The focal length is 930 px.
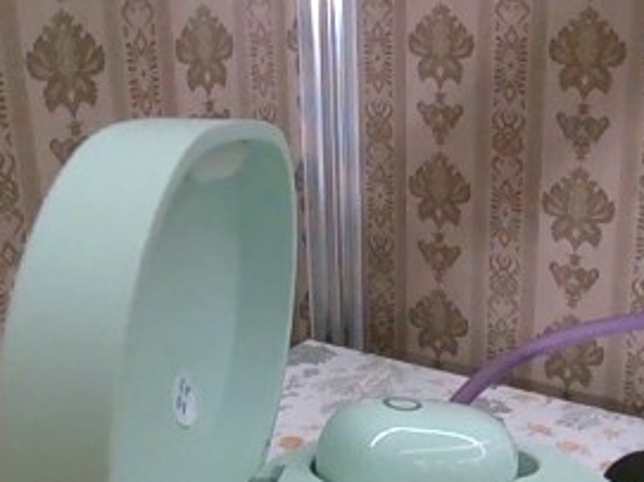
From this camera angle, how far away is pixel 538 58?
2.620 feet

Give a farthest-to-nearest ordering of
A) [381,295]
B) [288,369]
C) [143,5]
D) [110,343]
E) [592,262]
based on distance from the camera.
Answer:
1. [381,295]
2. [288,369]
3. [592,262]
4. [143,5]
5. [110,343]

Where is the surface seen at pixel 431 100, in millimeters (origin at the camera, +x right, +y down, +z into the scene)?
(104, -130, 873)

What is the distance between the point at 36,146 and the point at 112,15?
0.391 ft

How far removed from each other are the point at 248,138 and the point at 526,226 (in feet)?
2.557

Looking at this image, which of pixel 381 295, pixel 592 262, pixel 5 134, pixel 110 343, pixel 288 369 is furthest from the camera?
pixel 381 295

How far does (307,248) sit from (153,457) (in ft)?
2.879

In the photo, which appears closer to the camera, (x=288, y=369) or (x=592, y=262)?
(x=592, y=262)

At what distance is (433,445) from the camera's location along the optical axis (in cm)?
8.9

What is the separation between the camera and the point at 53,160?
27.70 inches

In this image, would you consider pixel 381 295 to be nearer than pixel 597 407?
No

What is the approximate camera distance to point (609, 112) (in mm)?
770

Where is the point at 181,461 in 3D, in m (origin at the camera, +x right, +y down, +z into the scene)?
(-0.013, 0.020, 0.085)

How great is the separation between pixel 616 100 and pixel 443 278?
248 millimetres

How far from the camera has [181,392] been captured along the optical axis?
3.46 inches

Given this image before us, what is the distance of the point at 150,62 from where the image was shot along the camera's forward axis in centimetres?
76.7

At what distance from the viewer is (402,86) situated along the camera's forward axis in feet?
2.914

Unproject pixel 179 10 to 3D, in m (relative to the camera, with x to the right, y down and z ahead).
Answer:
(-0.113, -0.186, 0.783)

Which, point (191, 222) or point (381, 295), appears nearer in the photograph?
point (191, 222)

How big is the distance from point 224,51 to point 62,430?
31.24 inches

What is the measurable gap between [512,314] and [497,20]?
0.271 meters

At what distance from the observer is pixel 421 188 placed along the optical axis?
900 mm

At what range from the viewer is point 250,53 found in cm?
85.7
